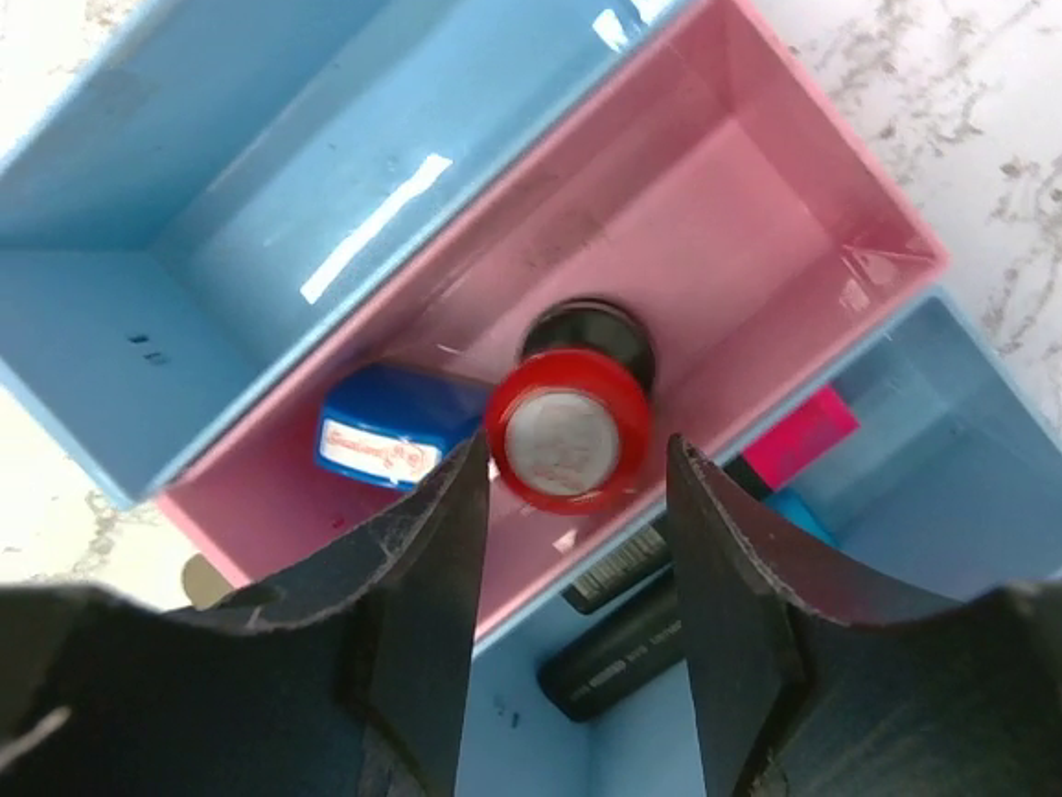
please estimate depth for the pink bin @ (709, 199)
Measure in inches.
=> 8.3 inches
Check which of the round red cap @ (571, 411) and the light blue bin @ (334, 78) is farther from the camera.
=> the light blue bin
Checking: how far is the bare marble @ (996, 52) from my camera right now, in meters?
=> 0.205 meters
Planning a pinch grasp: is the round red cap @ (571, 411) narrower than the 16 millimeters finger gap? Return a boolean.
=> false
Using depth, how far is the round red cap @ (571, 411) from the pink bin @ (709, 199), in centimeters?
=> 9.9 centimeters
